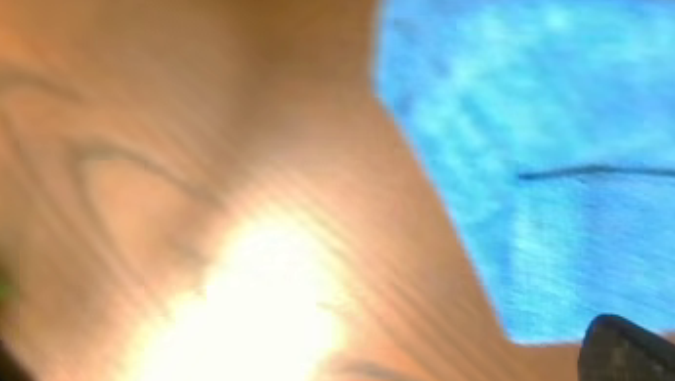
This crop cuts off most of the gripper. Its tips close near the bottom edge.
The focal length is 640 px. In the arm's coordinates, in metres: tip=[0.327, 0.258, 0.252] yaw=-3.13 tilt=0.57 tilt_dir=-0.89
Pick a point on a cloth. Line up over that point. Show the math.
Cloth: pixel (648, 129)
Where the gripper would land: (446, 207)
Offset right in the picture ~ 0.093 m
Offset up in the picture ~ 0.042 m
Picture right, in the arm's axes = (cos(yaw), sin(yaw)) = (cos(-3.13), sin(-3.13)) = (-1.000, -0.012)
Picture up, in the arm's axes = (-sin(yaw), cos(yaw)) = (0.012, -1.000)
Move = offset right * picture right + offset up * picture up = 0.093 * (-1.000, -0.012) + 0.042 * (0.012, -1.000) = (-0.092, -0.043) m
Goal = tip + move = (0.327, 0.258) + (-0.092, -0.043) = (0.235, 0.215) m
Length of the move = sqrt((-0.092)**2 + (-0.043)**2) = 0.102 m
Lined up before moving (within 0.02 m)? 0.102 >= 0.02, so no
